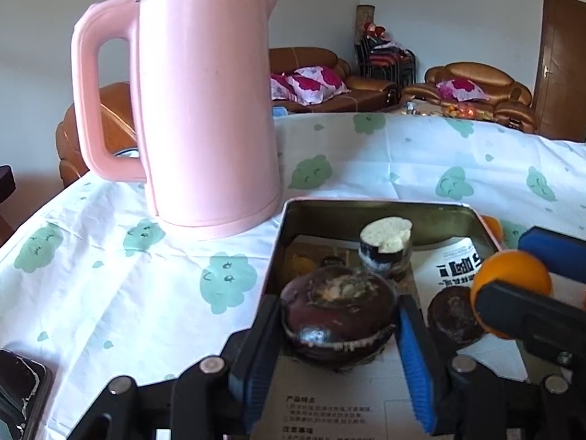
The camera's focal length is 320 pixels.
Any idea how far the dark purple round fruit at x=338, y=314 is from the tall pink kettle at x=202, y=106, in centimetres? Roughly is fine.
My estimate is 20 cm.
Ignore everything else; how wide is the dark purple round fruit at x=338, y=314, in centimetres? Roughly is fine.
About 4 cm across.
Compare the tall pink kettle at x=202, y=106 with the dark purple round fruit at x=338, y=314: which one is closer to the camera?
the dark purple round fruit
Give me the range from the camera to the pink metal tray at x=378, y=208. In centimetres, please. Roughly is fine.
That's 25 cm.
